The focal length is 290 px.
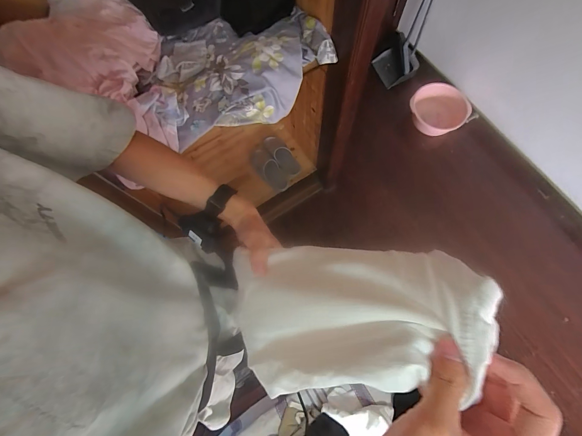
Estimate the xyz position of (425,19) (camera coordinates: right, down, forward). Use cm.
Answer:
(75.1, -110.2, 158.7)

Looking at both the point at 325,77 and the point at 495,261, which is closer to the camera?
the point at 325,77

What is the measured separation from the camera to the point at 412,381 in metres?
0.197

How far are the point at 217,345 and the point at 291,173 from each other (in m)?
1.137

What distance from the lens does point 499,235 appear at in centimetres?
146.0

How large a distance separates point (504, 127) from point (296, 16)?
5.342 ft

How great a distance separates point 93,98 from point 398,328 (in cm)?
40.4

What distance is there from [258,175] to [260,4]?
2.814 ft

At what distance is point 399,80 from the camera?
1.669 metres

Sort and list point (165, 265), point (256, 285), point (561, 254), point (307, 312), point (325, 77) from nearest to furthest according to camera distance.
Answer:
1. point (307, 312)
2. point (256, 285)
3. point (165, 265)
4. point (325, 77)
5. point (561, 254)

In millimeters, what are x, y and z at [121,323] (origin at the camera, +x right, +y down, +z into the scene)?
(-166, 104, 285)

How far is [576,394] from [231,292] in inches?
64.32

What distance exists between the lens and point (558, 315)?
4.363ft

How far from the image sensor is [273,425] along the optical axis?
0.952 m

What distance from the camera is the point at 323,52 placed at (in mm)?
795

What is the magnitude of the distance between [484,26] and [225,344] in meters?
1.999

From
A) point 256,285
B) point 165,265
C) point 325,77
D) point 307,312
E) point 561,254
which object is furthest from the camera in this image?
point 561,254

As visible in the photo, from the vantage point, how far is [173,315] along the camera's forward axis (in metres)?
0.375

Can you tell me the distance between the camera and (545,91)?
1.584 meters

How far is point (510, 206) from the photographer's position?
145.3 cm

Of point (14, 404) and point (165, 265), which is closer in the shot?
point (14, 404)

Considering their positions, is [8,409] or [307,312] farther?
[307,312]

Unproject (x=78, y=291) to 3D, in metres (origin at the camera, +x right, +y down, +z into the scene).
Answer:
(-0.181, 0.064, 0.251)
